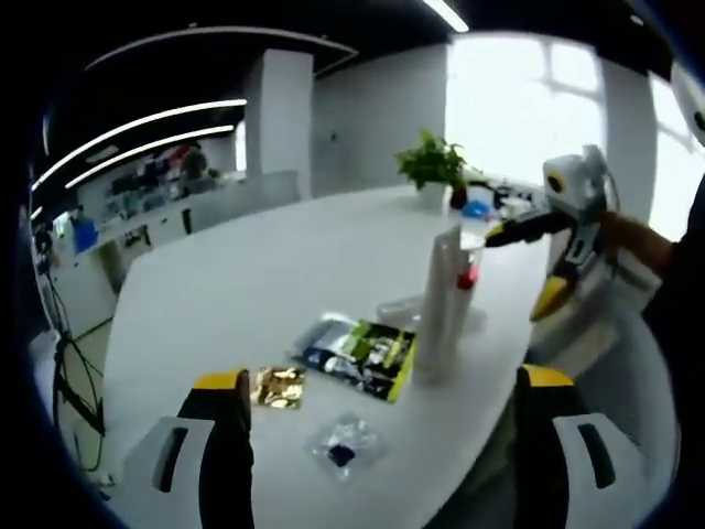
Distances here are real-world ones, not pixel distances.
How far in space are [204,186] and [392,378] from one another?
3.580 meters

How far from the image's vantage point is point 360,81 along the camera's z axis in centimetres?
230.6

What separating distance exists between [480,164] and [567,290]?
2.323 metres

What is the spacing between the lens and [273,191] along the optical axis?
1.724 m

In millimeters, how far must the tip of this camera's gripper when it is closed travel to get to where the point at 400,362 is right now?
179

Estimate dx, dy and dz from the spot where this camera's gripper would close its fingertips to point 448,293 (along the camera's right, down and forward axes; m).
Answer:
(0.067, -0.031, 0.072)

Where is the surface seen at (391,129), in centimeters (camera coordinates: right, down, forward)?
(20.4, -168.9, 241.7)

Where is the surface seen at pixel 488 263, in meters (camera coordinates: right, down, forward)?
(0.291, -0.020, 0.548)

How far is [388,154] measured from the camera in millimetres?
2589

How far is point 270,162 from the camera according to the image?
2.252 meters

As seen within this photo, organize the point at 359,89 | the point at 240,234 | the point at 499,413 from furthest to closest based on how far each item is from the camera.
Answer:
the point at 359,89 > the point at 240,234 > the point at 499,413

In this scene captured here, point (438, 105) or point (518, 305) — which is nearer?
point (518, 305)

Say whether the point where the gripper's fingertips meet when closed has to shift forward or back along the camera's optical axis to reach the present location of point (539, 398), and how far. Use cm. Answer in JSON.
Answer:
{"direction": "back", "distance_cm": 5.7}

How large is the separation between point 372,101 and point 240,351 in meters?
3.055

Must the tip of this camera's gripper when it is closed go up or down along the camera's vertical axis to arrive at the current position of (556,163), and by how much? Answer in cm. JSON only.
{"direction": "up", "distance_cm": 16.4}

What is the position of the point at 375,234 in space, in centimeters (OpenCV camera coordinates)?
(0.2, -11.5, 71.8)

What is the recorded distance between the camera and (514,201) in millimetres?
1058

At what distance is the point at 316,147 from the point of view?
3.115 metres

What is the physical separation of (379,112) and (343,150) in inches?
30.30

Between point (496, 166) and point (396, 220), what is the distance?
1.758 metres

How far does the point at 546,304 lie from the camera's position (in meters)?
0.163

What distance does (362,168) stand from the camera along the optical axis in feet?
9.430

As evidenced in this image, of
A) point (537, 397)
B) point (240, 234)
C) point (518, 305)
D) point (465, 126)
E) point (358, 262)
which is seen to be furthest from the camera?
point (465, 126)

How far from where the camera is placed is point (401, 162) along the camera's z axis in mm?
1074

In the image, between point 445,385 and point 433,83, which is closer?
point 445,385

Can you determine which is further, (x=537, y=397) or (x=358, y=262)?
(x=358, y=262)

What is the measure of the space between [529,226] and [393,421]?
28.4 centimetres
